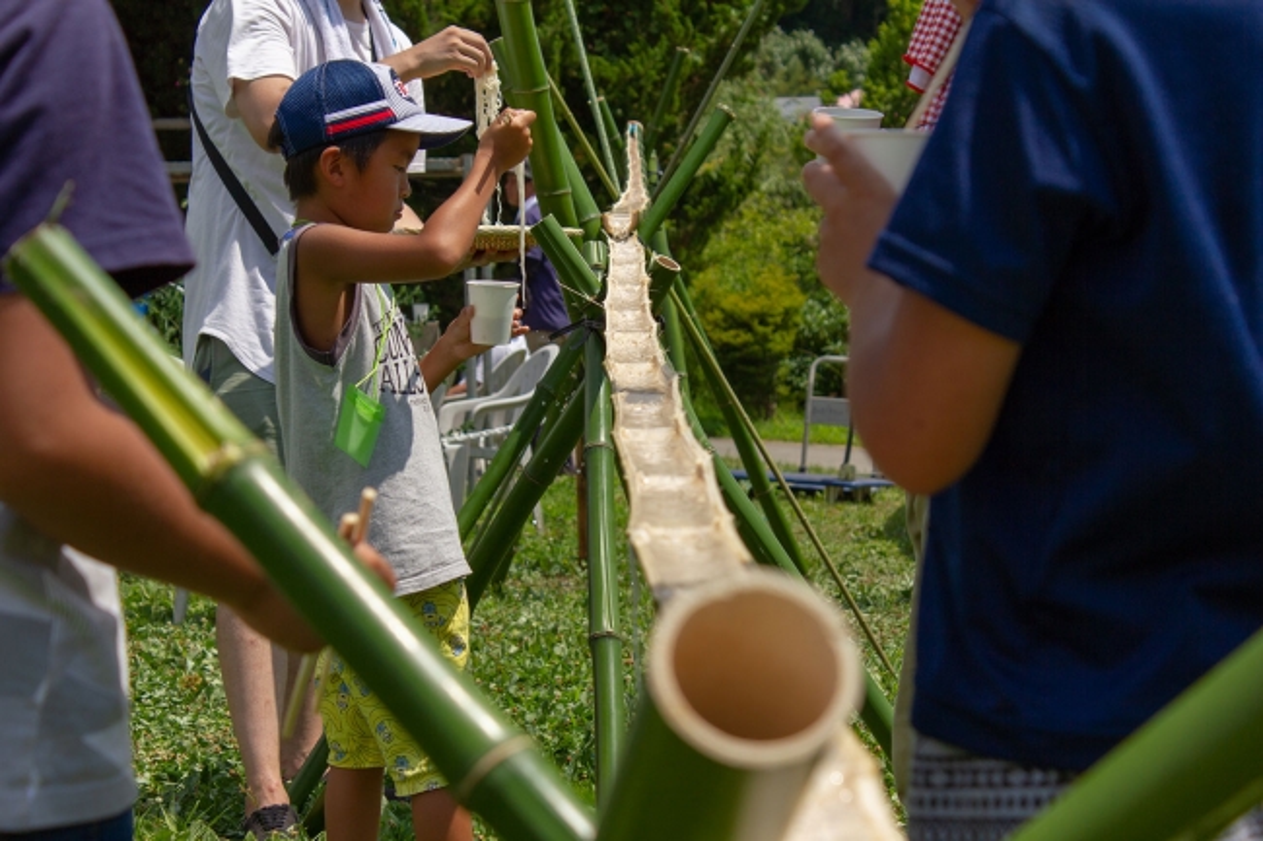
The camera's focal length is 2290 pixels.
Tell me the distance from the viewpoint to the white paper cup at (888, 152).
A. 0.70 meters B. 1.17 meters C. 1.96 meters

C. 1.96 meters

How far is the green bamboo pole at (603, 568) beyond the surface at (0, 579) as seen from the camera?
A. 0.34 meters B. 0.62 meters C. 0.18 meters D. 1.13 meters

D. 1.13 meters

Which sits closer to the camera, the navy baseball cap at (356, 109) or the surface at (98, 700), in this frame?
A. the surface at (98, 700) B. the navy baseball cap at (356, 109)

A. the surface at (98, 700)

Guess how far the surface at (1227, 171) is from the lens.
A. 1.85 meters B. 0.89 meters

A. 1.85 meters

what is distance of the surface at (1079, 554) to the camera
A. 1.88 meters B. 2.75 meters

A. 1.88 meters

